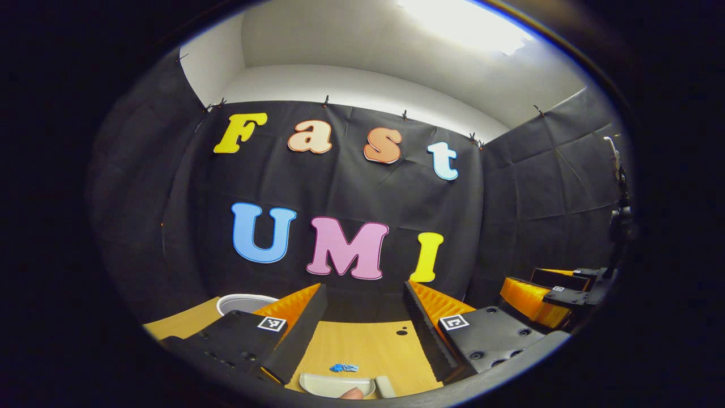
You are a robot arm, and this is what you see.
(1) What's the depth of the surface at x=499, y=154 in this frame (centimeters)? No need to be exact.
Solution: 85
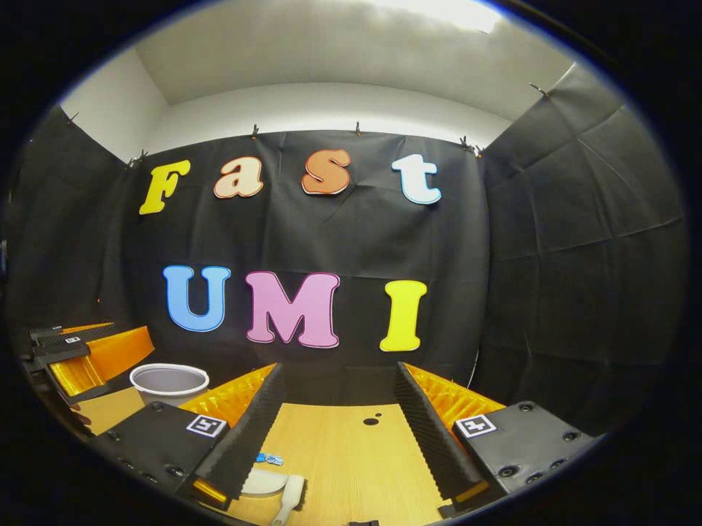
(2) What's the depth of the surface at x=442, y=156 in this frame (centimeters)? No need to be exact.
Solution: 104
